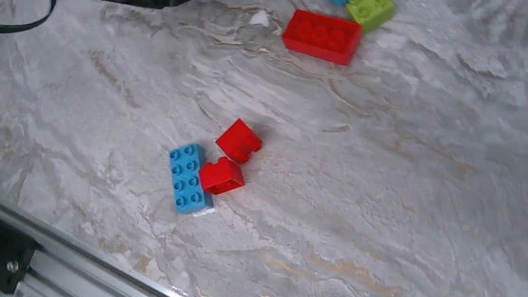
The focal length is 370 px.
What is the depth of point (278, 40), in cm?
37.1
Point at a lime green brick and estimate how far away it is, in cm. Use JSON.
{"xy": [370, 7], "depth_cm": 32.2}
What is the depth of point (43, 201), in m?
0.454
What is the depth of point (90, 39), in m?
0.476
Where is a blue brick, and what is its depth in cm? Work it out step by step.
Position in the image: (192, 199)
Opposite edges: (184, 147), (194, 211)
Size in pixels = √((194 − 184)² + (211 − 147)²) = 65 px
Physical size ≈ 6.4 cm
Depth = focal length × physical size ÷ size in pixels = 370 × 6.4 ÷ 65 = 36.4 cm
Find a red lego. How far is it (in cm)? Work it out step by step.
Position in the image: (329, 38)
Opposite edges: (288, 25), (357, 46)
Size in pixels = √((357 − 288)² + (46 − 25)²) = 72 px
Physical size ≈ 6.6 cm
Depth = focal length × physical size ÷ size in pixels = 370 × 6.6 ÷ 72 = 33.9 cm
